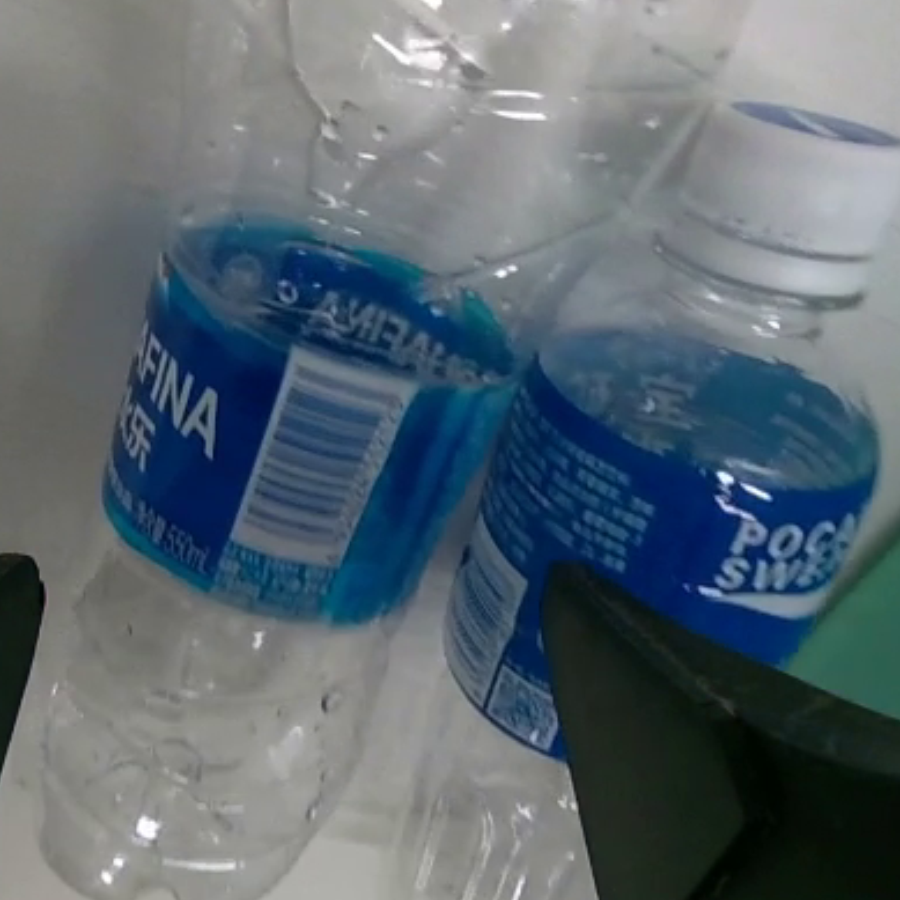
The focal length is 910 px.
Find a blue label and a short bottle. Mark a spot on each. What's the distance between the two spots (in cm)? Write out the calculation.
Blue label: pixel (313, 410), depth ≈ 12.0 cm
Short bottle: pixel (688, 450), depth ≈ 13.8 cm
Offset in the image plane ≈ 5.7 cm
Depth offset = 13.8 - 12.0 = 1.8 cm
Distance = √(offset in the image plane² + depth offset²) = √(5.7² + 1.8²) = 6.0 cm
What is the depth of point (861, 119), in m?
0.163
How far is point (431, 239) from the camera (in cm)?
16.6
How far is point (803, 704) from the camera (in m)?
0.086
